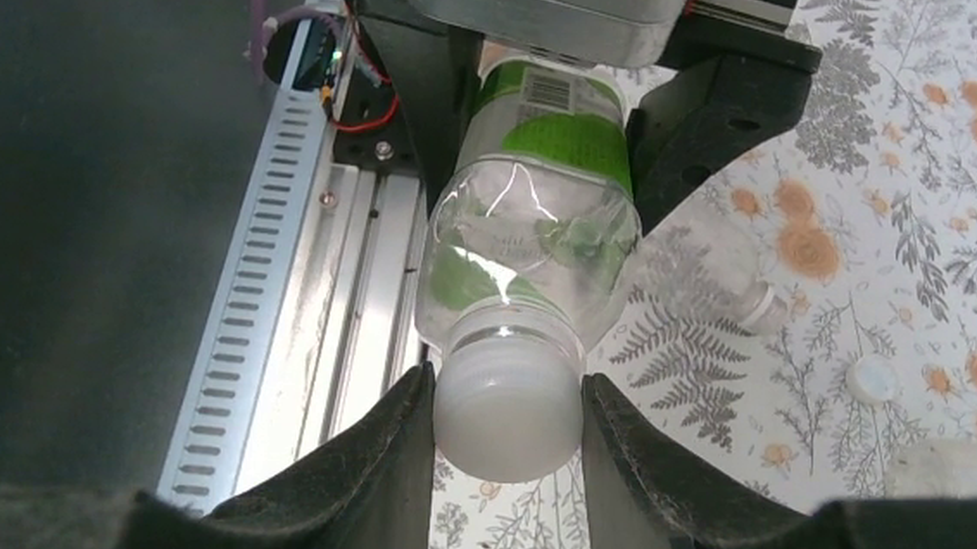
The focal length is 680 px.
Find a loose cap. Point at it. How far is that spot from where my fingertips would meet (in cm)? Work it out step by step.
Where the fingertips would meet: pixel (511, 387), depth: about 14.9 cm
Loose cap: pixel (865, 380), depth: about 42.6 cm
Forward = object depth - fingertip depth = 42.6 - 14.9 = 27.7 cm
Right of the fingertips: about 22.0 cm
Down from the fingertips: about 3.2 cm
Distance = sqrt(forward^2 + right^2 + down^2) = sqrt(27.7^2 + 22.0^2 + 3.2^2) = 35.5 cm
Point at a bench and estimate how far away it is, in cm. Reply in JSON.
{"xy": [931, 199], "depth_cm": 51.5}
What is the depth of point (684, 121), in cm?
16.5
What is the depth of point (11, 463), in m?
0.36
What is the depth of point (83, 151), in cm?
44.8
